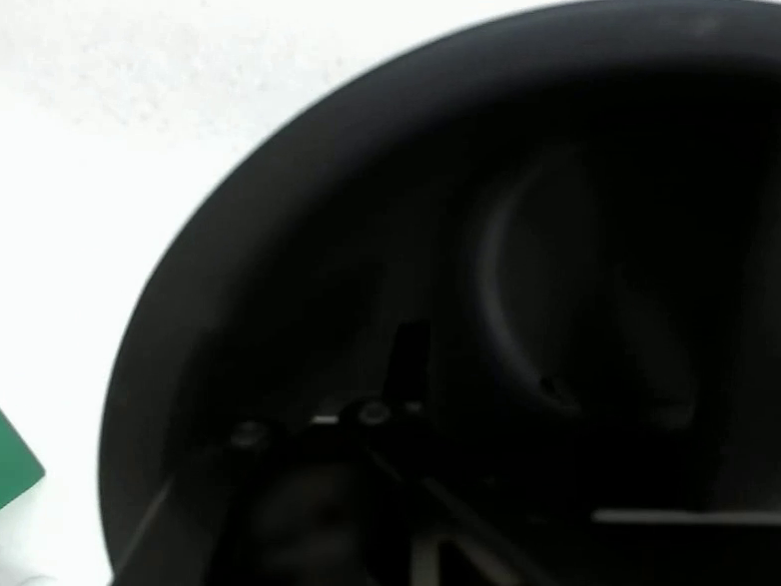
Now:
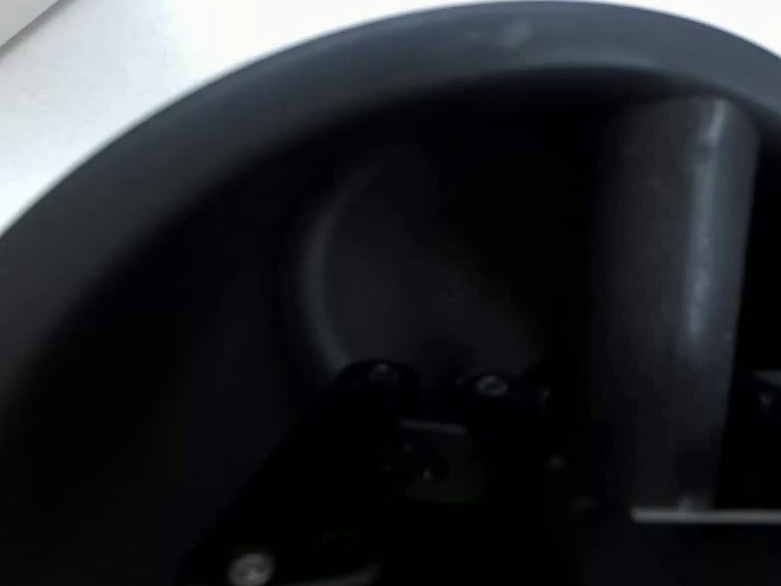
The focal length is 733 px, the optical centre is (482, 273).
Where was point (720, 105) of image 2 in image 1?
moved
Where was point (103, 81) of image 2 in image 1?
out of view
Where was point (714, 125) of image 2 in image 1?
moved
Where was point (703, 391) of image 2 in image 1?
moved
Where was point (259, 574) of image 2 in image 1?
on the gripper
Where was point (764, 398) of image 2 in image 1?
on the gripper
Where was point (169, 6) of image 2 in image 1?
out of view
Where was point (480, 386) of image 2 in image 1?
on the gripper
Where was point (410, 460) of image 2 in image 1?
on the gripper
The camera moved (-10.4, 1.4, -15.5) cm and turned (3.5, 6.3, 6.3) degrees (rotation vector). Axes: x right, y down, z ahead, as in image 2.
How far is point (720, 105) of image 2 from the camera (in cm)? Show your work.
Match in image 1: it moved, so can't triangulate
Estimated depth ≈ 11.7 cm
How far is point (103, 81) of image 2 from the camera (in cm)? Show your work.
Match in image 1: out of view, so can't triangulate
Estimated depth ≈ 45.2 cm
